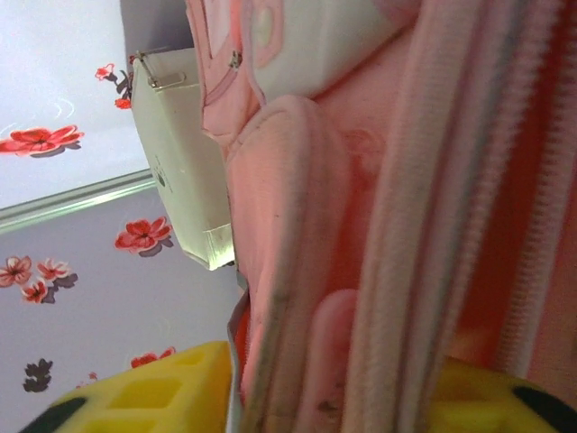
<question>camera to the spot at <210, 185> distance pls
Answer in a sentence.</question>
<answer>From the viewpoint of this photo, the spot at <210, 185> is 378 mm away.</answer>
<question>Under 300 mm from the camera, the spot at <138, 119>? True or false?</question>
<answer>False.</answer>
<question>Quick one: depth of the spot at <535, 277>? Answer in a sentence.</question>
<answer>The camera's distance to the spot at <535, 277> comes out to 74 mm.</answer>
